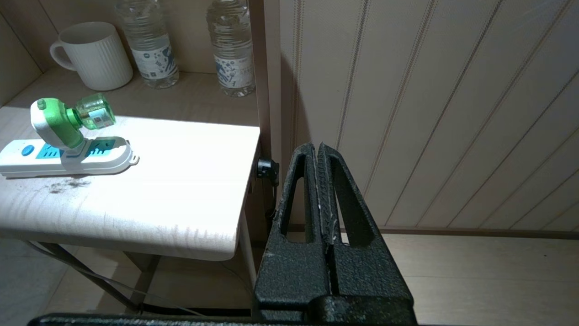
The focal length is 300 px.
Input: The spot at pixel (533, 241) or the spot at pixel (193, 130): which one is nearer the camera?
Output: spot at pixel (193, 130)
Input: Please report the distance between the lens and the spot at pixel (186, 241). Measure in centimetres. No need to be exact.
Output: 35
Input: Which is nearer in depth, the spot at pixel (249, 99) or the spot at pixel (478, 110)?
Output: spot at pixel (249, 99)
